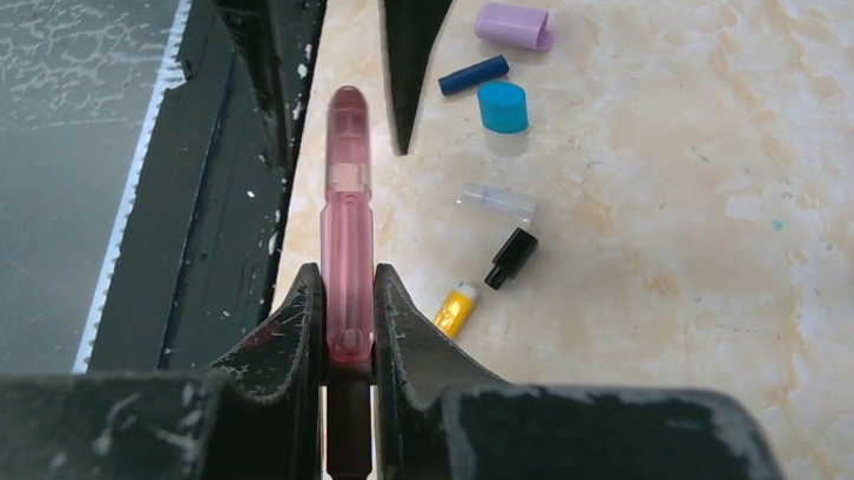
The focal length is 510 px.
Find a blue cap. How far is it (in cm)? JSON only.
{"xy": [501, 94], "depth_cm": 27.1}
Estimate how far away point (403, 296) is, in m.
0.118
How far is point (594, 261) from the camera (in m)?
0.257
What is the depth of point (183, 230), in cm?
33.4
